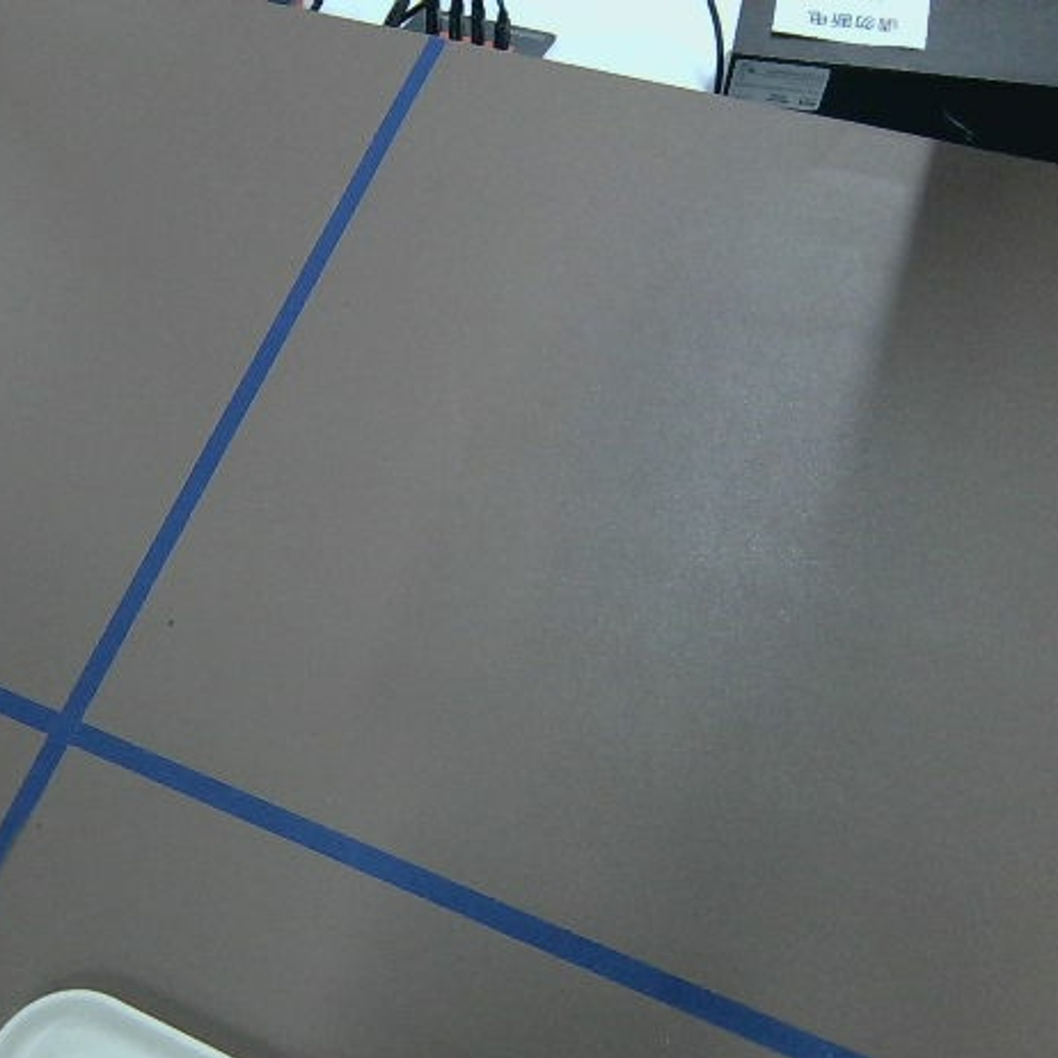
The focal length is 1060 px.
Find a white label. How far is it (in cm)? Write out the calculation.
Location: (768, 81)
Opposite edges: (732, 78), (823, 90)
Span in the image = √((823 - 732)² + (90 - 78)²) = 92 px
Physical span ≈ 4.9 cm
Depth = focal length · physical span / span in the image = 1060 · 4.9 / 92 = 56.5 cm
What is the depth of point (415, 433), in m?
0.469
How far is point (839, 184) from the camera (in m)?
0.492
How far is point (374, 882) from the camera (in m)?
0.397
